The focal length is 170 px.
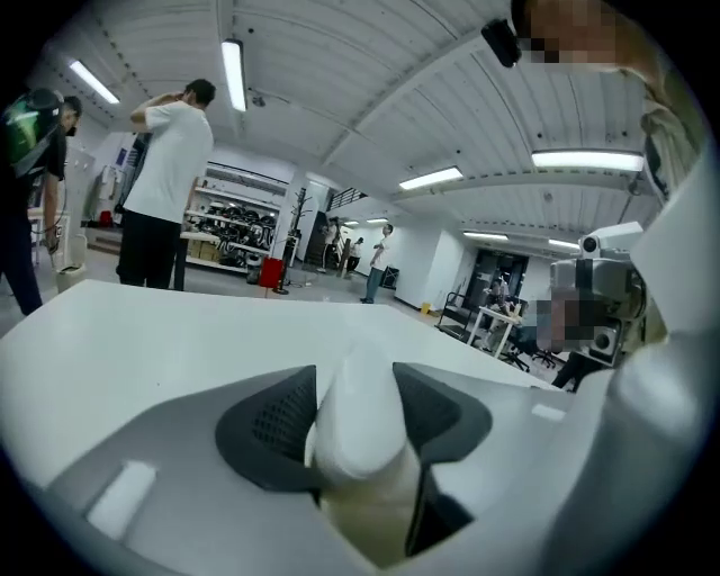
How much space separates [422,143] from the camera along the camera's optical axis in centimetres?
176.3

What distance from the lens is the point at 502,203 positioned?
2207 mm

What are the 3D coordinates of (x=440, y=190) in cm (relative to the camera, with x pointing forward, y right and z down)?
(251.8, 138.5, -169.0)

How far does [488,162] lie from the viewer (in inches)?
62.77

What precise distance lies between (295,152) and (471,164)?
9.770 feet

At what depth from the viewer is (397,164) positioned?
2.414 m

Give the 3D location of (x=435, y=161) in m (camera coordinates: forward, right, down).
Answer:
(2.029, 1.120, -1.878)

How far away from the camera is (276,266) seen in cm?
264.5

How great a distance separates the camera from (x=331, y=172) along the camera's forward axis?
2891 mm

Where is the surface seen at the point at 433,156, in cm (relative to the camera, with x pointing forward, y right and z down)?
(194.7, 105.3, -188.3)

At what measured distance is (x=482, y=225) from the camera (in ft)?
10.514

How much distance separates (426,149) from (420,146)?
9.8cm

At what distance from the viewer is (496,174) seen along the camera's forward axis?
1.739 meters

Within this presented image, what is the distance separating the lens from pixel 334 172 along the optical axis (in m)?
2.913
